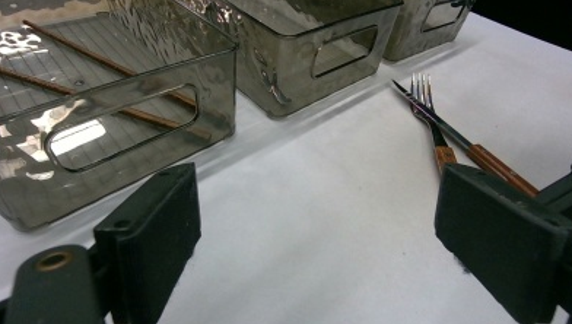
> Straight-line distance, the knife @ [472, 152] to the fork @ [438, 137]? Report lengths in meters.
0.029 m
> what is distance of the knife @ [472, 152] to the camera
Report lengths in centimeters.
25.8 cm
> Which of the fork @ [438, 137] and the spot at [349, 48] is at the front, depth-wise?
The fork @ [438, 137]
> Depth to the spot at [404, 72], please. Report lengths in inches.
13.9 in
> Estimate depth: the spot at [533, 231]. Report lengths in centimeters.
6.4 cm
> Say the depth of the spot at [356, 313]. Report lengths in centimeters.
17.1 cm
